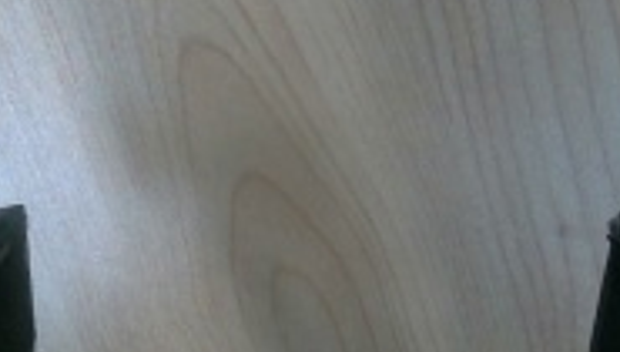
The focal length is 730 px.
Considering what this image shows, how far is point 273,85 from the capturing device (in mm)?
150

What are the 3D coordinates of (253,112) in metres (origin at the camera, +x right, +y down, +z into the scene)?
(-0.012, -0.013, 0.150)

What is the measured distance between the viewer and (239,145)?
15.1 centimetres

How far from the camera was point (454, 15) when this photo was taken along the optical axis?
152mm

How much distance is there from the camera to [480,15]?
0.15 m

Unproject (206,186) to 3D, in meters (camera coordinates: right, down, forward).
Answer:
(-0.022, 0.002, 0.151)

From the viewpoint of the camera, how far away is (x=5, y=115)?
143 millimetres

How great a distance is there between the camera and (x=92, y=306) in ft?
0.50

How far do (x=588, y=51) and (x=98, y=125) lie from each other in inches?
4.00

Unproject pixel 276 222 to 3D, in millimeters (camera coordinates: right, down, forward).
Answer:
(-8, 10, 154)

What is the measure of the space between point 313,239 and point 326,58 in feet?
0.12

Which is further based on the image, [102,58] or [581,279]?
[581,279]

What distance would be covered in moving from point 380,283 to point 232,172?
0.132 feet

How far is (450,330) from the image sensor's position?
164 mm

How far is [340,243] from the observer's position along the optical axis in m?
0.16

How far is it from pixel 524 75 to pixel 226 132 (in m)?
0.06

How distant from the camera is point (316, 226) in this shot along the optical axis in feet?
0.51

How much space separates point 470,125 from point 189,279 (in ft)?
0.22

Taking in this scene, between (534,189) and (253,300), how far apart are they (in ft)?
0.21
